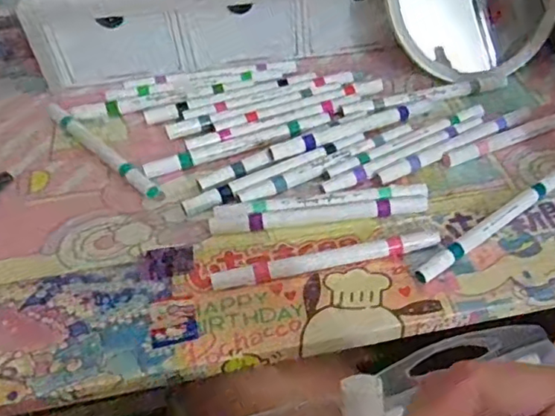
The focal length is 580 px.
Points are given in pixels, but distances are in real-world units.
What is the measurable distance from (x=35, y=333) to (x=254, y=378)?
145 millimetres

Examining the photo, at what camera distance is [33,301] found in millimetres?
407

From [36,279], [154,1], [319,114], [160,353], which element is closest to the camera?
[160,353]

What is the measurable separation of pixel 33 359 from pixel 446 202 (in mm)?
312

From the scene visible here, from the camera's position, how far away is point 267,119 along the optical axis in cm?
52.6

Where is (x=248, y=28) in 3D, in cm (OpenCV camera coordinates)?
(-2.5, -17.4, 61.3)

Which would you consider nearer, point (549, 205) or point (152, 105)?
point (549, 205)

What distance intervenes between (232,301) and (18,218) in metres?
0.191

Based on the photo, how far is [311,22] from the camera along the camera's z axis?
619 millimetres

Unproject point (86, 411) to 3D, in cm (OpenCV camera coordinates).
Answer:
(-11.5, 12.5, 35.1)

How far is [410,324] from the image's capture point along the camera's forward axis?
1.201 ft

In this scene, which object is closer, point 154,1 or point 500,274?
point 500,274

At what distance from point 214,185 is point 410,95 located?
20.2 cm

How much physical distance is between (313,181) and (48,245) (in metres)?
0.203

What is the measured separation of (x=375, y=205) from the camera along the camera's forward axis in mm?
434

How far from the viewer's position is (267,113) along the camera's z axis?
20.99 inches

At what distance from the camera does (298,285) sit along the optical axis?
0.395m

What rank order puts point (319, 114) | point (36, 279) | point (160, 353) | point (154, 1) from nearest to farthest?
point (160, 353) → point (36, 279) → point (319, 114) → point (154, 1)

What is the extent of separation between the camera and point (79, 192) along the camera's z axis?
485 millimetres

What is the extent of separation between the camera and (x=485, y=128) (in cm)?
50.2

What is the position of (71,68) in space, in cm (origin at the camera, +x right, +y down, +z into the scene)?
(-18.9, -12.5, 59.0)

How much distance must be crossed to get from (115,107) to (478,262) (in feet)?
1.158

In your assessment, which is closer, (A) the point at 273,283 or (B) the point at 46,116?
(A) the point at 273,283
